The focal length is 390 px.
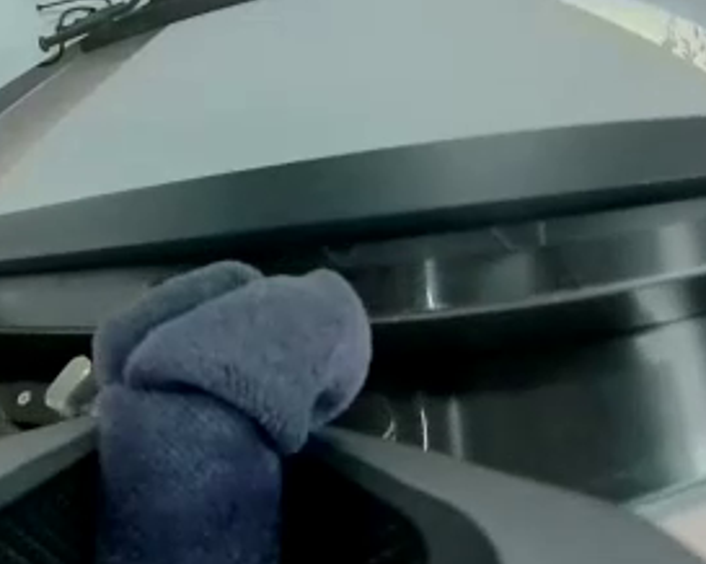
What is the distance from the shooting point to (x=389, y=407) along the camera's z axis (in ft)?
0.563

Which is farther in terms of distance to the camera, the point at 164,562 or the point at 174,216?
the point at 174,216

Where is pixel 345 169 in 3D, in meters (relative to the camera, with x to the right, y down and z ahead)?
(-0.002, -0.062, 0.216)

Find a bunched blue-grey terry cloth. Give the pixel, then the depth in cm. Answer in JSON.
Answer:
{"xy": [228, 376], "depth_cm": 8.4}

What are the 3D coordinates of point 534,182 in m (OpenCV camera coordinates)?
(0.092, -0.047, 0.198)

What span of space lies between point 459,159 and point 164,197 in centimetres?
17.1

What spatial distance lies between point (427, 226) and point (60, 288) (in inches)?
8.02

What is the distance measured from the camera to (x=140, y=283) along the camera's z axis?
184 millimetres

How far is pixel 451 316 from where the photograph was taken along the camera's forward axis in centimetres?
17.0

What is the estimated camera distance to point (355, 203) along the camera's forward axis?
19.6 centimetres

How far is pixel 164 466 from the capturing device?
0.252 feet

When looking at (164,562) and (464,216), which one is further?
(464,216)

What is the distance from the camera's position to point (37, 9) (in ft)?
2.784

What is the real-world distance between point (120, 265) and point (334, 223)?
0.397 ft

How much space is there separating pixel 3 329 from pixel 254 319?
182 millimetres

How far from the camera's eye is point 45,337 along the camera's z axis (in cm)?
16.3

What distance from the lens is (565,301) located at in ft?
0.563
